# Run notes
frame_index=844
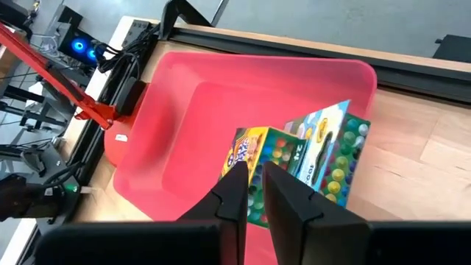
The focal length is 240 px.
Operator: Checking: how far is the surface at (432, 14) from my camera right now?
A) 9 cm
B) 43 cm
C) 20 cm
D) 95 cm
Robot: D
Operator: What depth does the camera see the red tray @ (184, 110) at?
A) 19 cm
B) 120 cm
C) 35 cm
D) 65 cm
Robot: C
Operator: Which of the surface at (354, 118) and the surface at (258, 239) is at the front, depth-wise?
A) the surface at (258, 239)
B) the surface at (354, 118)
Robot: B
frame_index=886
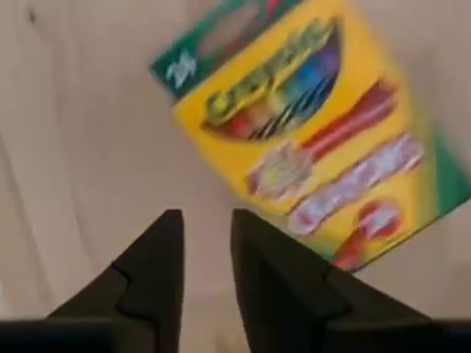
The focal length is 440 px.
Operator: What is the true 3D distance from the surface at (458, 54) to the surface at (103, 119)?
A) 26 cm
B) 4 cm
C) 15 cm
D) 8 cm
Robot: C
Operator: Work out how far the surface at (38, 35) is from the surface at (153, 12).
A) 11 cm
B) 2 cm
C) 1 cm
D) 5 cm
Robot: D
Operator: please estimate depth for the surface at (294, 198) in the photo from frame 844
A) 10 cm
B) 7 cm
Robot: B
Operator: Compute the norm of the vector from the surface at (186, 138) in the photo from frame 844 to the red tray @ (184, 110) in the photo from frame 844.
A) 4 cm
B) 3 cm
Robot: A
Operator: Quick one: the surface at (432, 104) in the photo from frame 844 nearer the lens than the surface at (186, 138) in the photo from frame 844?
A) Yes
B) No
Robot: A
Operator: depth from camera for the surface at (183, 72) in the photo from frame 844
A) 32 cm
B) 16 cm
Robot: A
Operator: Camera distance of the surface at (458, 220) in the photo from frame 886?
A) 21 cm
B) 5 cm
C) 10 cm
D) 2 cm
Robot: A
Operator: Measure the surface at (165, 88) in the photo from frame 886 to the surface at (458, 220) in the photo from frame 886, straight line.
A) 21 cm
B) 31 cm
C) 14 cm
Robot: C
